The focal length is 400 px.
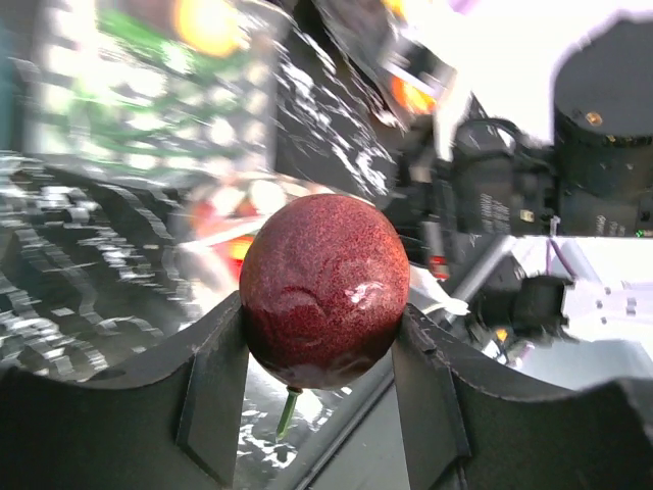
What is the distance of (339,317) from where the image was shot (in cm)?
10.7

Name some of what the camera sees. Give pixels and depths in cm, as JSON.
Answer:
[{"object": "dark reddish plum", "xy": [324, 291], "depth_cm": 10.7}]

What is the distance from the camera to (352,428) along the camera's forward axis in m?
0.50

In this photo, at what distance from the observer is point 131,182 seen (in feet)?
1.38

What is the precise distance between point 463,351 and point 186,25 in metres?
0.49

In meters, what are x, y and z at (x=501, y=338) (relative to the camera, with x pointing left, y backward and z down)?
(-0.270, -0.617, 0.140)

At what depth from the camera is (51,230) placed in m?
0.39

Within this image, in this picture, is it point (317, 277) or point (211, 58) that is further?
point (211, 58)

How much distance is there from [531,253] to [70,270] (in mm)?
660

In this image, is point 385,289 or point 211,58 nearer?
point 385,289

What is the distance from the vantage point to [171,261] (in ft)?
1.42

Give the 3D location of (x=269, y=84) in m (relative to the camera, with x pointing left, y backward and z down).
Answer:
(0.073, -0.500, -0.207)

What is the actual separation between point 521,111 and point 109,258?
680mm

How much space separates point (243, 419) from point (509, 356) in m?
0.65

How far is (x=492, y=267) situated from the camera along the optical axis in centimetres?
62.2

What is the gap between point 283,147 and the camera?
50.2cm

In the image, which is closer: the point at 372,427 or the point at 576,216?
the point at 372,427

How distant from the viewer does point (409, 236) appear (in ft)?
0.96
